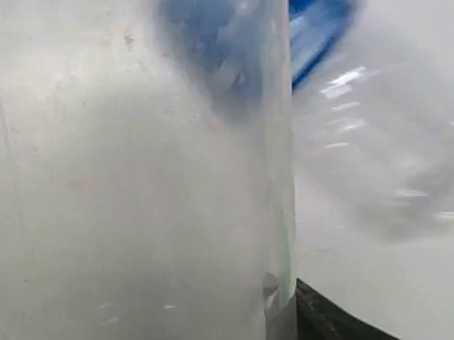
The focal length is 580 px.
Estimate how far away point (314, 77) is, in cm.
28.4
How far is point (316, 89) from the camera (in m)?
0.28
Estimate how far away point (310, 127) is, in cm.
28.7
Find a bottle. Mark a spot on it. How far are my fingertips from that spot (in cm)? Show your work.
Where the fingertips would meet: pixel (124, 284), depth: about 14.9 cm
Bottle: pixel (386, 136), depth: about 28.6 cm
Forward = object depth - fingertip depth = 28.6 - 14.9 = 13.7 cm
Right of the fingertips: about 12.5 cm
Down from the fingertips: about -5.8 cm
Total distance = sqrt(forward^2 + right^2 + down^2) = sqrt(13.7^2 + 12.5^2 + (-5.8)^2) = 19.4 cm
